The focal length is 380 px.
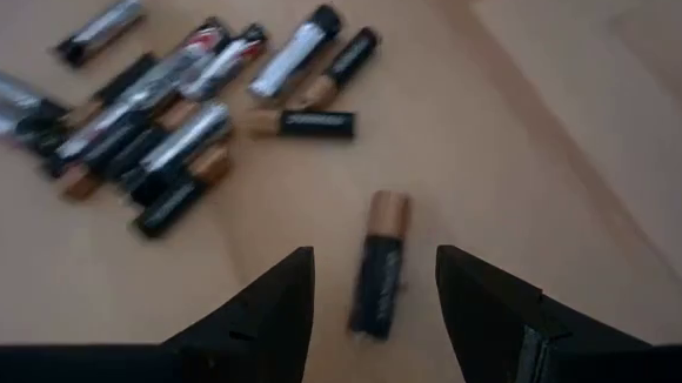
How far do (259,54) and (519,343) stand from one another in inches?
5.94

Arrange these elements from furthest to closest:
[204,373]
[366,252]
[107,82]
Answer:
[107,82] → [366,252] → [204,373]

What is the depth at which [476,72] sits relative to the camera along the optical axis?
0.532ft

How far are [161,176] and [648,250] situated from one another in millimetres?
179

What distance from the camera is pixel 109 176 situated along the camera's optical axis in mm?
143

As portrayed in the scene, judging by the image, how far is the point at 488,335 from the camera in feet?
0.249

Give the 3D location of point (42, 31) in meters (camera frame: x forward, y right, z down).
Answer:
(0.178, -0.142, -0.076)

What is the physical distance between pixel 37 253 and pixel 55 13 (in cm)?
11.9

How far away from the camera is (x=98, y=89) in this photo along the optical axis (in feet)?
0.545

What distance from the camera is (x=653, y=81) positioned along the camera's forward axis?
0.158 metres

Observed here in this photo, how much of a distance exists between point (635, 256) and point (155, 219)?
173 millimetres

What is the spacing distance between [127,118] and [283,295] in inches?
4.62

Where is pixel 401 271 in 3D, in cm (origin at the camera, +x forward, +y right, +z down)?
(13.4, 2.1, 2.8)

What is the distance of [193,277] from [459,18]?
0.515 ft

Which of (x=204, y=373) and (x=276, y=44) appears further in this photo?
(x=276, y=44)

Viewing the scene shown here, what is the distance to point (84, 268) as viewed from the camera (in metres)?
0.140

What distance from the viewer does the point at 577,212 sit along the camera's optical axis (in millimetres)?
141

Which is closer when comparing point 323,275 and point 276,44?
point 323,275

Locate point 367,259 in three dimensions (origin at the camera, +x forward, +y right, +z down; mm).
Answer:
(132, 9, 24)

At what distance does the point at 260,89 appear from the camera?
15.2 centimetres

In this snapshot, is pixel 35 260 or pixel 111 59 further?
pixel 111 59

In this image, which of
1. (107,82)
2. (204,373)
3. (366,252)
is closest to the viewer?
(204,373)

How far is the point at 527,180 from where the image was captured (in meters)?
0.146
